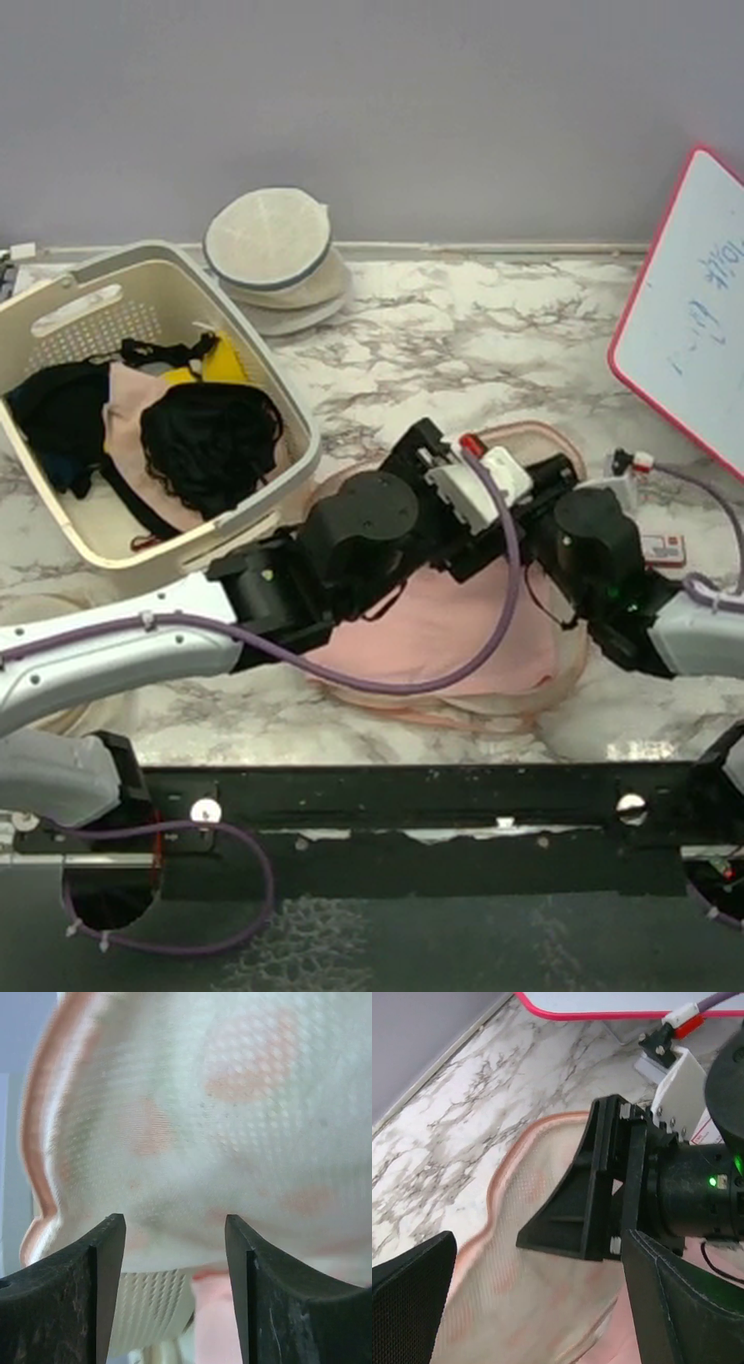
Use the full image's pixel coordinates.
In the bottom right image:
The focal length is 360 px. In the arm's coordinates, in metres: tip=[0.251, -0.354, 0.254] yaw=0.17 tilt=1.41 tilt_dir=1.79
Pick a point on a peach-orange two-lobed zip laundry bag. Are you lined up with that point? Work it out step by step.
Peach-orange two-lobed zip laundry bag: at (525, 1296)
Going straight down, the gripper lands at: (618, 1327)
Error right in the picture ≈ -0.097 m
Error up in the picture ≈ 0.039 m
Picture right, in the arm's axes = (cos(yaw), sin(yaw)) = (cos(0.17), sin(0.17)) = (0.986, 0.169)
Picture up, in the arm's axes = (-sin(yaw), cos(yaw)) = (-0.169, 0.986)
Move = error right × picture right + error up × picture up = -0.097 × (0.986, 0.169) + 0.039 × (-0.169, 0.986) = (-0.102, 0.022) m
Goal = tip + move = (0.251, -0.354) + (-0.102, 0.022) = (0.149, -0.332) m
Length of the move = √((-0.102)² + 0.022²) = 0.104 m
Lined up (within 0.02 m)? 0.104 ≥ 0.02, so no
